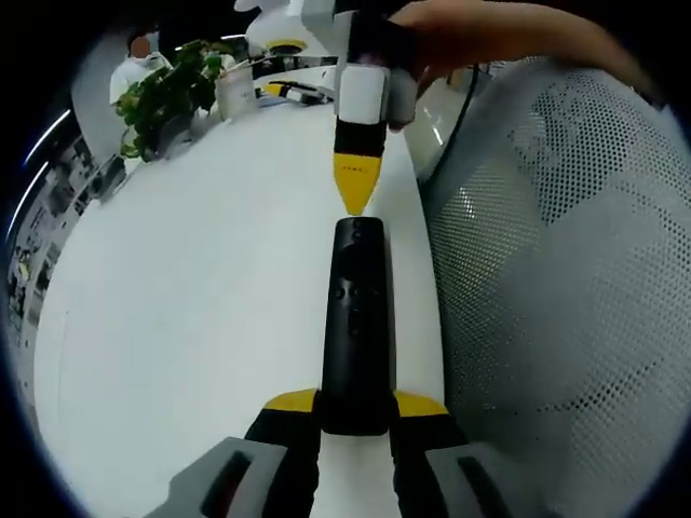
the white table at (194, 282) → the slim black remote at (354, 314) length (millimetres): 149
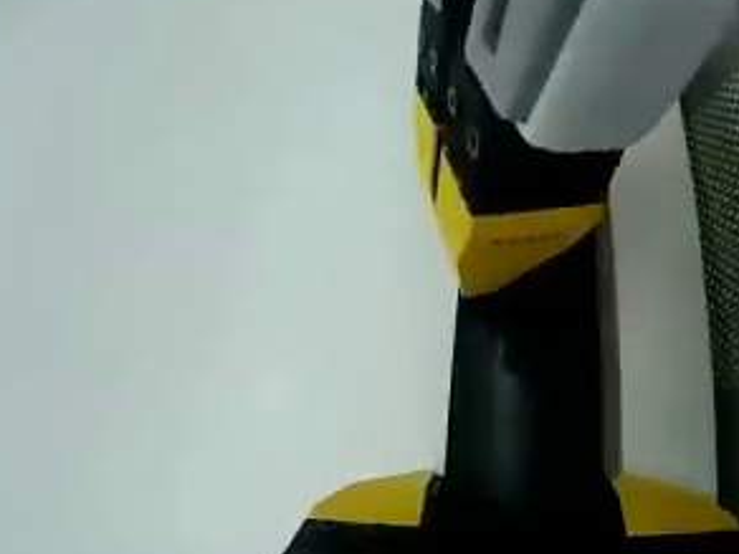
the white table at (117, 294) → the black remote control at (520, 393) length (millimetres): 149
